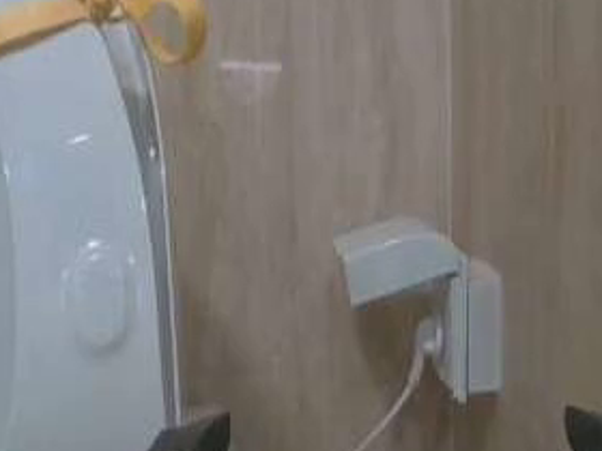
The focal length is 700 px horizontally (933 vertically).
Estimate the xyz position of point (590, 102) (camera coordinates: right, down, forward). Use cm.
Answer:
(20.8, -6.7, 48.3)

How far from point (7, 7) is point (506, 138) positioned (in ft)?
1.33

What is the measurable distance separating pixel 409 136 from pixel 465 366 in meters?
0.20

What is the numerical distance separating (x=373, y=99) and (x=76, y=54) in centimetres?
38.1

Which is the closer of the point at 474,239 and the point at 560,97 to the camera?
the point at 560,97

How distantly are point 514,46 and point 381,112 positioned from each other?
168 millimetres

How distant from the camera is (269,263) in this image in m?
0.72

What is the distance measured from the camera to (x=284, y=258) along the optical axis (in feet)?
2.38

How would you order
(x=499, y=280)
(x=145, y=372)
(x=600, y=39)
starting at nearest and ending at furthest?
(x=145, y=372), (x=600, y=39), (x=499, y=280)

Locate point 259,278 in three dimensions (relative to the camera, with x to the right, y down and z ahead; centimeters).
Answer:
(-4.1, 4.0, 72.4)

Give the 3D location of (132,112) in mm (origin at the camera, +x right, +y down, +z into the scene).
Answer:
(-94, -48, 403)

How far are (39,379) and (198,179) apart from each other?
358 millimetres

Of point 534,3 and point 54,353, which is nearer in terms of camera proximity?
point 54,353

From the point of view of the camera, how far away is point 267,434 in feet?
2.39

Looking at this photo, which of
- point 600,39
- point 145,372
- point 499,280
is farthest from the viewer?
point 499,280

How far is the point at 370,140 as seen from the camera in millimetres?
728

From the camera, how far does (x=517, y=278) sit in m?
0.60

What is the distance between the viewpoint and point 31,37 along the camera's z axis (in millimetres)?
404

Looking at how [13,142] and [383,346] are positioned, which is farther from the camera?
[383,346]

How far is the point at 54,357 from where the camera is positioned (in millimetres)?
373

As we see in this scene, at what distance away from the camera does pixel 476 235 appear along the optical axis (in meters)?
0.68

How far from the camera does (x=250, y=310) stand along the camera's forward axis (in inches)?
28.52

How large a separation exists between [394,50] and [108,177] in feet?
1.35
